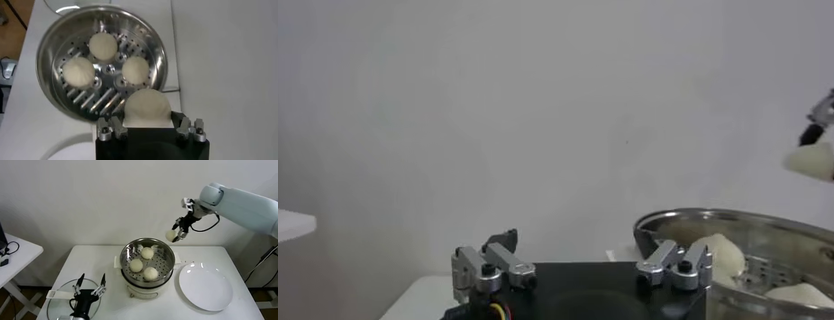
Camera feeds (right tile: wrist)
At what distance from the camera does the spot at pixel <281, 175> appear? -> about 690 millimeters
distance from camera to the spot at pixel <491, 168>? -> about 670 millimeters
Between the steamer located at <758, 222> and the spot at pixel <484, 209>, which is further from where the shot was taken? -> the spot at pixel <484, 209>
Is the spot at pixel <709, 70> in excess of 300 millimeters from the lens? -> yes
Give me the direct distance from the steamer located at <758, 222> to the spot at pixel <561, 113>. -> about 414 millimeters
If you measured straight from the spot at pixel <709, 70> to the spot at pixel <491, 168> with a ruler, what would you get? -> about 512 millimeters
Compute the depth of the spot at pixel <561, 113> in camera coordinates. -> about 648 millimeters
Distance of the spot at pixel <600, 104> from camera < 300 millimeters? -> no
